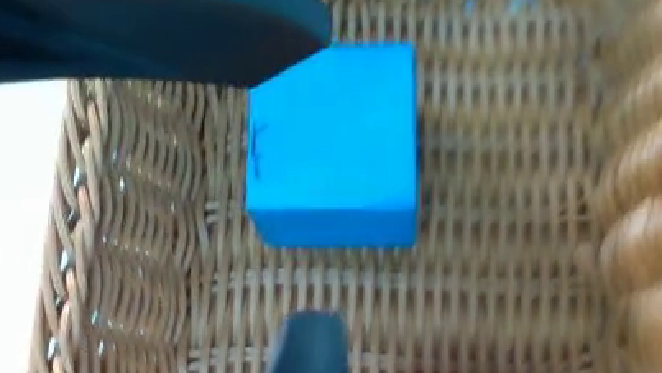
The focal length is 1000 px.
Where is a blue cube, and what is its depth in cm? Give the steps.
Pixel: (334, 174)
Edges: (248, 145), (416, 145)
Span in pixels = 416 − 248 = 168 px
Physical span ≈ 4.8 cm
Depth = focal length × physical span ÷ span in pixels = 1000 × 4.8 ÷ 168 = 28.6 cm
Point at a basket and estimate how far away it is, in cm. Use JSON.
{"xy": [582, 301], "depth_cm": 31.2}
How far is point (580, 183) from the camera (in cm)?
32.6
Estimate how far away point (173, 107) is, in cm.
33.5
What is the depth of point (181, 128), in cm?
33.8
